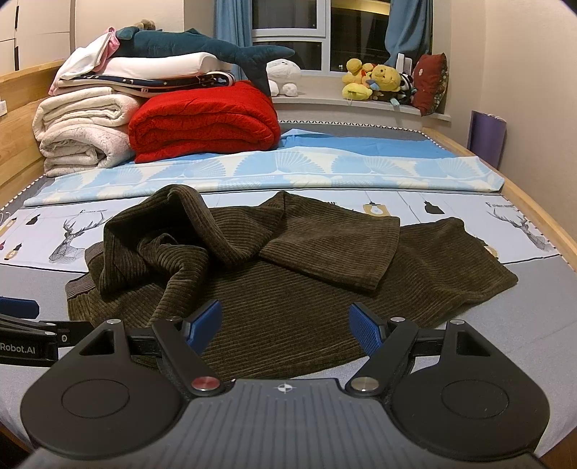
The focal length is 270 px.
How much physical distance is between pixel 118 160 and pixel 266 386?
119.2cm

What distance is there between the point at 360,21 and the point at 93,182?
2.217 meters

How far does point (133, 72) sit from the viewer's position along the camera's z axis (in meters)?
0.866

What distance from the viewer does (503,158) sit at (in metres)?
1.131

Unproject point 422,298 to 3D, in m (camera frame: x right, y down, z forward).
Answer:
(0.214, 0.087, 0.396)

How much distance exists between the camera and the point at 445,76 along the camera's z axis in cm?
132.6

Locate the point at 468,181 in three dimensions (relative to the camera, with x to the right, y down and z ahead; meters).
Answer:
(0.537, -0.190, 0.671)

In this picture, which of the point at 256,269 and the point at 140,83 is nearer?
the point at 256,269

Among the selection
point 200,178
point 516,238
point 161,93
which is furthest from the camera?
point 161,93

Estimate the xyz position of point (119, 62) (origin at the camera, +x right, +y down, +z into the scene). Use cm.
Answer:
(-78.8, -83.8, 84.7)

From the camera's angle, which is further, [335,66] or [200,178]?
[335,66]

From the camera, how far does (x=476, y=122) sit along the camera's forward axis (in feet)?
3.713

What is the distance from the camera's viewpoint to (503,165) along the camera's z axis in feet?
3.741

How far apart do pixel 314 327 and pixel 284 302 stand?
0.213 ft

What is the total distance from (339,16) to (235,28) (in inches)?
33.66

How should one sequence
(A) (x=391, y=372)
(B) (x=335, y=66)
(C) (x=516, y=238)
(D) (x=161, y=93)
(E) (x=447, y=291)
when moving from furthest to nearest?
1. (B) (x=335, y=66)
2. (D) (x=161, y=93)
3. (C) (x=516, y=238)
4. (E) (x=447, y=291)
5. (A) (x=391, y=372)

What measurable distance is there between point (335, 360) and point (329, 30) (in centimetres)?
235.1

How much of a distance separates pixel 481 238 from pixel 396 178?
281 millimetres

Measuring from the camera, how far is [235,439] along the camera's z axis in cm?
4.1

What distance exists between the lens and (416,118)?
1.496 metres

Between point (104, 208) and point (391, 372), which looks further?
point (104, 208)

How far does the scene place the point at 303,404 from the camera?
0.052m

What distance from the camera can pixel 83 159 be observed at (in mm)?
857
